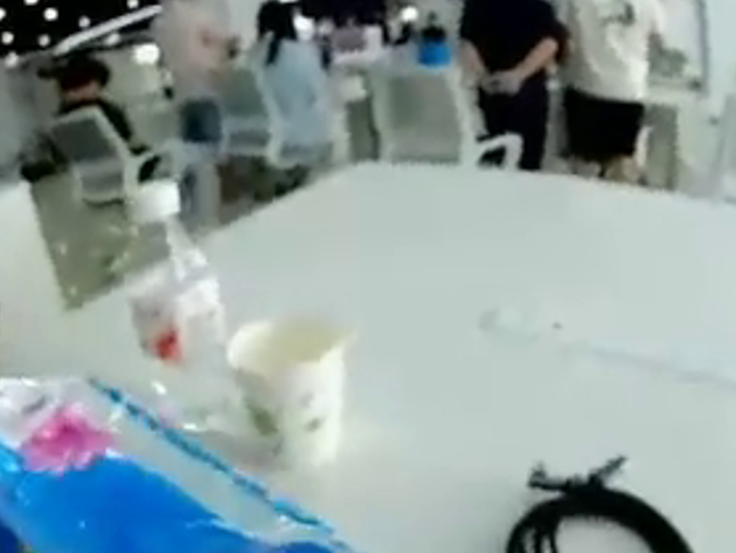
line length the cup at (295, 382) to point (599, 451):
0.20 metres
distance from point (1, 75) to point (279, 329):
5.02 metres
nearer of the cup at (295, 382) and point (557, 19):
the cup at (295, 382)
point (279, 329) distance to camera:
0.35 metres
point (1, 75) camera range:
3.91 metres
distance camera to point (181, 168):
2.82 metres
